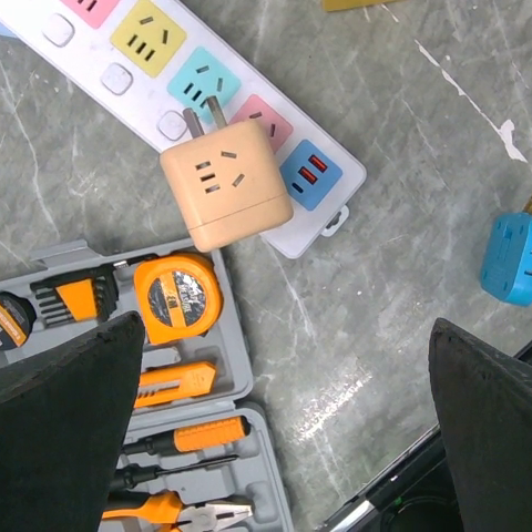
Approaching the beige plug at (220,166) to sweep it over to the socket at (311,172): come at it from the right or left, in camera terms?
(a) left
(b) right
(a)
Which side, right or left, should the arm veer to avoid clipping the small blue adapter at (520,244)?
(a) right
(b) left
(b)
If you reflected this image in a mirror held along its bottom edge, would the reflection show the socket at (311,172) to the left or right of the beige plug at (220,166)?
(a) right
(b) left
(a)
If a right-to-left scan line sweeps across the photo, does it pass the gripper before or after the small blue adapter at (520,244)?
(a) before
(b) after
(b)
